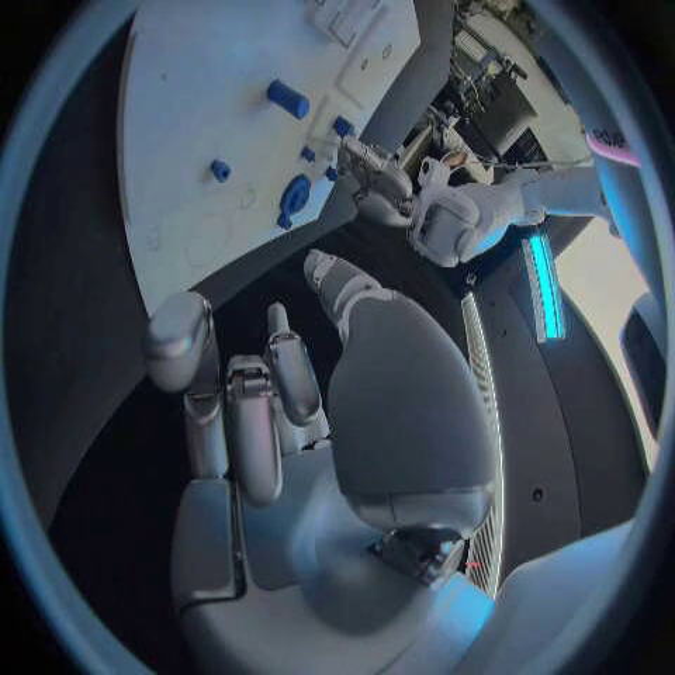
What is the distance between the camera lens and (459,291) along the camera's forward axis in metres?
2.616

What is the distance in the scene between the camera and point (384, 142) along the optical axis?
1.323 ft

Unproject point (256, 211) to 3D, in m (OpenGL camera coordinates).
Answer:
(-0.102, 0.136, -0.225)

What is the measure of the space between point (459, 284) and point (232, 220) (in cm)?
327.4

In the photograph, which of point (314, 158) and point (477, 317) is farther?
point (477, 317)

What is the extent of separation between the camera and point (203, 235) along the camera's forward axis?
0.167 meters

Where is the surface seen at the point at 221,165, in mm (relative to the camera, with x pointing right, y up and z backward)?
(-88, 110, -113)

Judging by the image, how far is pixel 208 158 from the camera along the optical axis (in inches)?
4.20

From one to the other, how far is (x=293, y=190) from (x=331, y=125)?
0.312 feet

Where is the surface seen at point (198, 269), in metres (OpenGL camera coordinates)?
(-0.163, 0.066, -0.194)

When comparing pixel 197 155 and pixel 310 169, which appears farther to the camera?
pixel 310 169

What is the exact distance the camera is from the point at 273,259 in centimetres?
39.9

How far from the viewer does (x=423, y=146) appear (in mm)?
1331

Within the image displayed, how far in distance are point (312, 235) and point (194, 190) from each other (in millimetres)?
424

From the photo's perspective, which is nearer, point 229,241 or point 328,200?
point 229,241

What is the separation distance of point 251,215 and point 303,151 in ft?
0.332

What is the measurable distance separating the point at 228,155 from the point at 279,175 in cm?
10.0

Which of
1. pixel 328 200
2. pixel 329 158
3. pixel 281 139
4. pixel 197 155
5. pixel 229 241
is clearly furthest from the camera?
pixel 328 200

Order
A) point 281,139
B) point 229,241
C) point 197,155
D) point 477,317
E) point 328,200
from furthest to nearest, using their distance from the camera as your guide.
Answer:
point 477,317
point 328,200
point 229,241
point 281,139
point 197,155

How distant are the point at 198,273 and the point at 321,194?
0.911ft

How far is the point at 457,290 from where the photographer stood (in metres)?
2.616

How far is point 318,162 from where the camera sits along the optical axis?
262 millimetres

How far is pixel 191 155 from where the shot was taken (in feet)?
0.301
